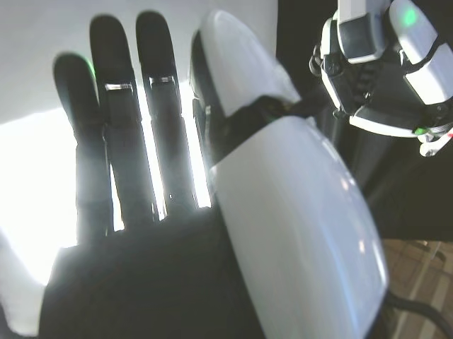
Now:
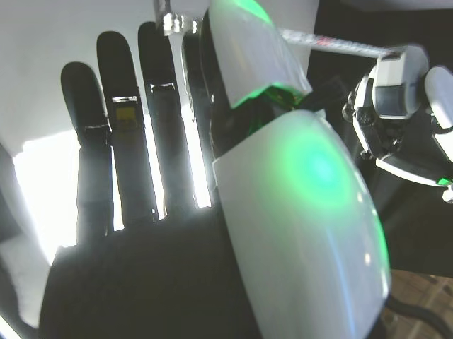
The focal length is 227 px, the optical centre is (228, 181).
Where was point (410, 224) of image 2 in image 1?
[397, 189]
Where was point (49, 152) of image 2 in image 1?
[5, 141]
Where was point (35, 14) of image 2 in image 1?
out of view
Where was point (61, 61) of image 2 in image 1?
[0, 34]
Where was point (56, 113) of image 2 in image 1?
[5, 95]
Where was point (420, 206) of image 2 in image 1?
[406, 170]
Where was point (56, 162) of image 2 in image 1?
[15, 150]
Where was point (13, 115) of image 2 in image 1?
out of view
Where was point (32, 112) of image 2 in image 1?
out of view
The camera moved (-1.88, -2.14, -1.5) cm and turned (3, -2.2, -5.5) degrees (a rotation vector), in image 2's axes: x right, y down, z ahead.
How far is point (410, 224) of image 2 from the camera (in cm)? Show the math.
In image 1: (397, 189)
Lens distortion: too large to triangulate
Depth ≈ 62.1 cm
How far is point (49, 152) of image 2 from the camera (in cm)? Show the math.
In image 1: (5, 141)
Lens distortion: too large to triangulate
Depth ≈ 27.0 cm
